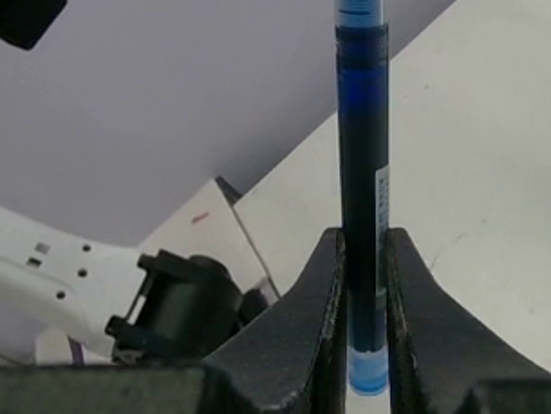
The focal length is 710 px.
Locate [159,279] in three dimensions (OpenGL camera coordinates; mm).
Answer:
(-75, -47, -494)

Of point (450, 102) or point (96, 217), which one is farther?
point (96, 217)

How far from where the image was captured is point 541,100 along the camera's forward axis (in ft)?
1.870

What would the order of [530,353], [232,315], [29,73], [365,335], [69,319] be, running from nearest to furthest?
1. [365,335]
2. [530,353]
3. [69,319]
4. [232,315]
5. [29,73]

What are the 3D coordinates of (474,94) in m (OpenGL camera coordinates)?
(0.182, 0.103, -0.631)

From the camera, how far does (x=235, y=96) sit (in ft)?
2.516

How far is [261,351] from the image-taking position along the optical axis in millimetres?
86

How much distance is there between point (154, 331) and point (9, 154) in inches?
13.07

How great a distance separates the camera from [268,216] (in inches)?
28.38

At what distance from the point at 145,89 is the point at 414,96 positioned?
0.271 meters

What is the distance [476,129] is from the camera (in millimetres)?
603

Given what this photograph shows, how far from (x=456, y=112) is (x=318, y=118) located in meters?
0.214

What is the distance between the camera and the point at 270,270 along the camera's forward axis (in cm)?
67.1

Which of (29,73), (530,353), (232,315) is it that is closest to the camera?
(530,353)

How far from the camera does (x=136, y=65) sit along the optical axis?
720 mm

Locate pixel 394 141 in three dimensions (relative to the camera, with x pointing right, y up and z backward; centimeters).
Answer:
(11.3, 6.2, -66.4)

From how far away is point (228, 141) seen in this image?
791 millimetres

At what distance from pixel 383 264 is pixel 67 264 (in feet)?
1.254

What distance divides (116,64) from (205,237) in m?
0.195

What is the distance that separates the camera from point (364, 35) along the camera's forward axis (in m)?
0.119

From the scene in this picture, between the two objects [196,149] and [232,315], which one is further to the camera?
[196,149]

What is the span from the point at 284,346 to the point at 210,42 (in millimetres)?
671

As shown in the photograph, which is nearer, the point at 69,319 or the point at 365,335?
the point at 365,335
